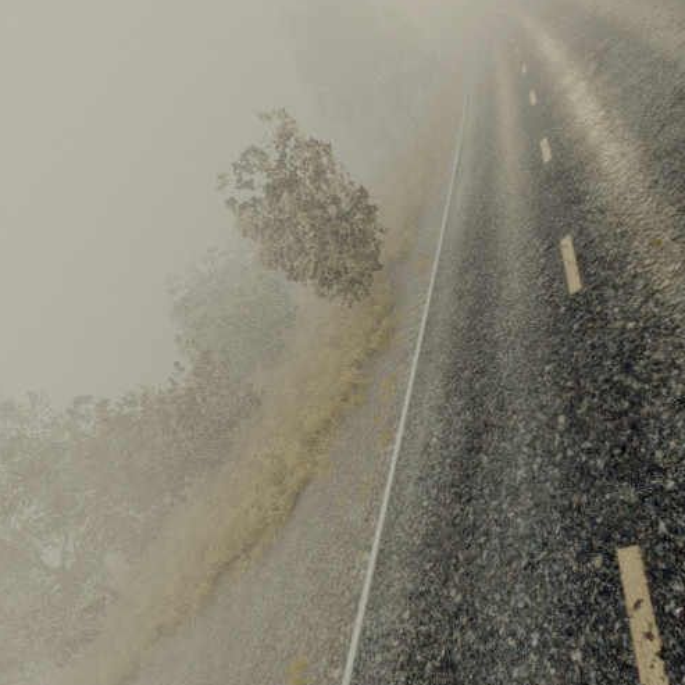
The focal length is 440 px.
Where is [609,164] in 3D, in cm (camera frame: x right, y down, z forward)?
(440, -292, 707)

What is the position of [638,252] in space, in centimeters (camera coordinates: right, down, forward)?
(361, -110, 518)

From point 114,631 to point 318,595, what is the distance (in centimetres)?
1399

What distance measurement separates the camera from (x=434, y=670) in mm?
4096

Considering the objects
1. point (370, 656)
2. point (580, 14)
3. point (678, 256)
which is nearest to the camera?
point (678, 256)

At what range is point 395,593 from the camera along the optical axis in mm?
5246

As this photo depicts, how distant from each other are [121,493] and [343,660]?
17.9 metres

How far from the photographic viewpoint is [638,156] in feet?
21.3

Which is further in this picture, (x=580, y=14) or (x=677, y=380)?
(x=580, y=14)

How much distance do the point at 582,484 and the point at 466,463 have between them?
177 cm

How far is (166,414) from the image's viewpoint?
18.1m

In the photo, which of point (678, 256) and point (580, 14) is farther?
point (580, 14)

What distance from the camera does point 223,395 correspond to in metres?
18.6

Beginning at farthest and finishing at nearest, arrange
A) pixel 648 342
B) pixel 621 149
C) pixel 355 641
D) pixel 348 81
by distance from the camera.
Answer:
pixel 348 81 → pixel 621 149 → pixel 355 641 → pixel 648 342

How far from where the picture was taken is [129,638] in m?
14.7

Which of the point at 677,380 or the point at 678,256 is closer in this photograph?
the point at 677,380

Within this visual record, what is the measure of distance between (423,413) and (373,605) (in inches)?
117

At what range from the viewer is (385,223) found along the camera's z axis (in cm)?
2227

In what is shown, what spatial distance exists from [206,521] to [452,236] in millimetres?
12046

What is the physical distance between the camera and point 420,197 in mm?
19711

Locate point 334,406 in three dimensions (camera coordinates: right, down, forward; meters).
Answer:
(-0.18, 1.64, 11.36)
